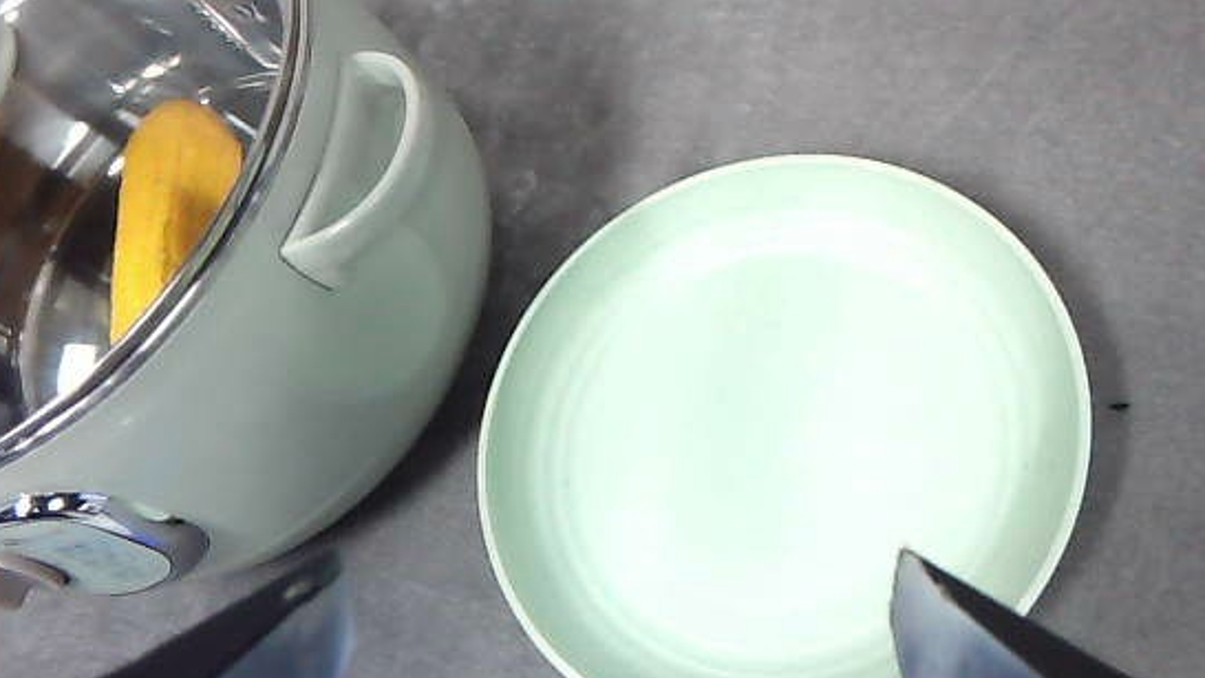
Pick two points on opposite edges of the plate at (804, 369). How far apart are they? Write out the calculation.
Actual size ≈ 19.7 cm
Opposite edges: (540, 647), (1022, 246)
Size in pixels = √((1022 − 540)² + (647 − 246)²) = 627 px
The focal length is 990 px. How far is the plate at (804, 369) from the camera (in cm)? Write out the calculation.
Distance = focal length × actual size ÷ size in pixels = 990 × 19.7 ÷ 627 = 31.1 cm
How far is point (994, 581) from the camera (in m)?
0.288
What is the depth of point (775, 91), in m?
0.398
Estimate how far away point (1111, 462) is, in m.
0.300
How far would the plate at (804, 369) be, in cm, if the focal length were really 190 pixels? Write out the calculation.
Distance = focal length × actual size ÷ size in pixels = 190 × 19.7 ÷ 627 = 6.0 cm
